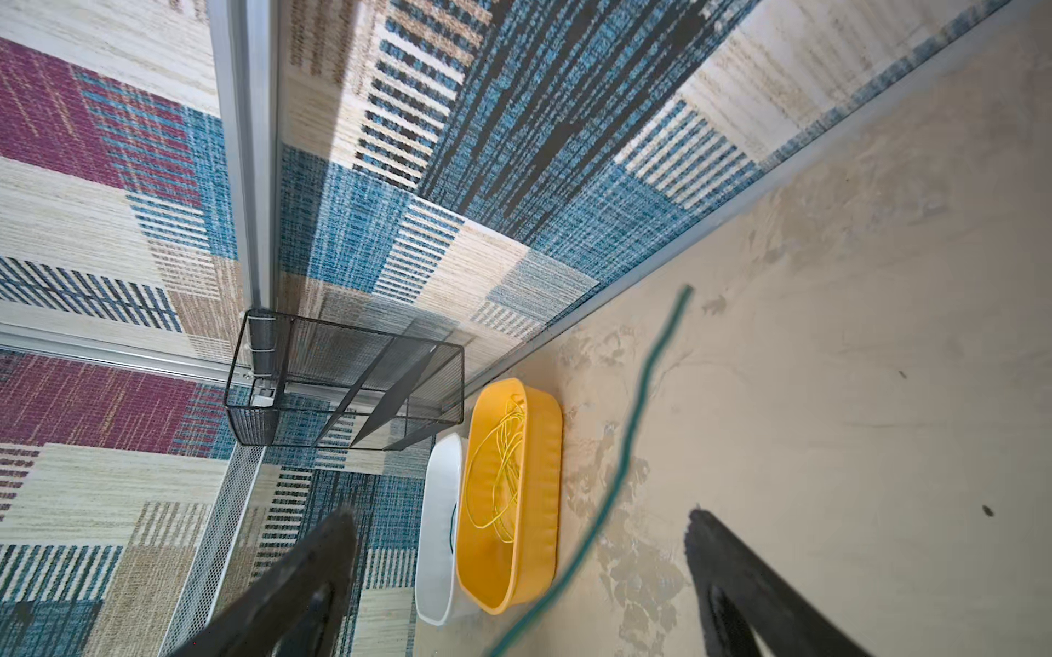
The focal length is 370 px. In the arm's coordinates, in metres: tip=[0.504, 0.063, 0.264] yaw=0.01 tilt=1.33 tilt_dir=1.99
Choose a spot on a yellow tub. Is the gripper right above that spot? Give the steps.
Yellow tub: at (516, 582)
Where the gripper would land: (898, 569)
Gap right in the picture ≈ -0.299 m
Gap up in the picture ≈ 0.008 m (measured in the arm's xy plane; from this camera angle, the point appears below the landing spot)
Picture right, in the arm's axes = (cos(yaw), sin(yaw)) = (cos(0.01), sin(0.01)) = (1.000, 0.010)
Picture up, in the arm's axes = (-sin(yaw), cos(yaw)) = (-0.010, 1.000)
Move = gap right × picture right + gap up × picture up = -0.299 × (1.000, 0.010) + 0.008 × (-0.010, 1.000) = (-0.299, 0.005) m
Target = tip + move = (0.504, 0.063) + (-0.299, 0.005) = (0.205, 0.068) m
Distance to move = √((-0.299)² + 0.005²) = 0.299 m
Lined up (within 0.02 m)? 0.299 ≥ 0.02, so no
